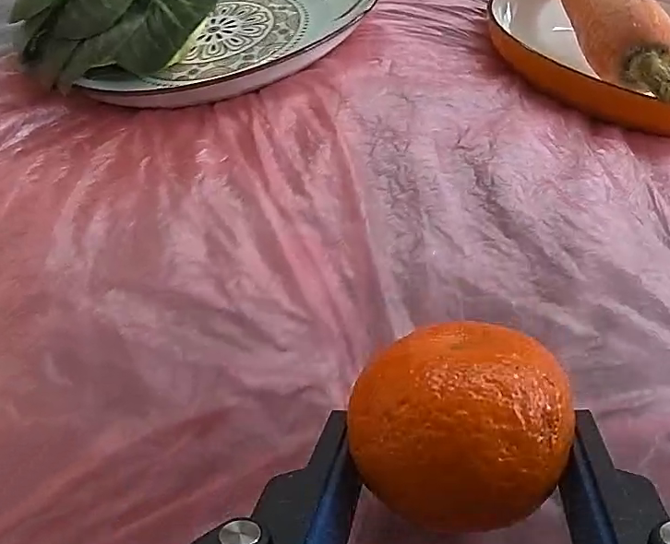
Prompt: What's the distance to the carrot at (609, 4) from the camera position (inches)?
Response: Roughly 9.2 inches.

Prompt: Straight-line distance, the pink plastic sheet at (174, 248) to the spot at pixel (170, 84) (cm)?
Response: Roughly 9.6 centimeters.

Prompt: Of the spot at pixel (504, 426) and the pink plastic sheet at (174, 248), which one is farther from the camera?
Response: The pink plastic sheet at (174, 248).

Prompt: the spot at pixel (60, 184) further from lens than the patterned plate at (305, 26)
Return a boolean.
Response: False

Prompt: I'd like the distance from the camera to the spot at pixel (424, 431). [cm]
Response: Roughly 8.9 centimeters.

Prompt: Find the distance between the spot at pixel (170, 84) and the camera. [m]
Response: Roughly 0.228 meters.

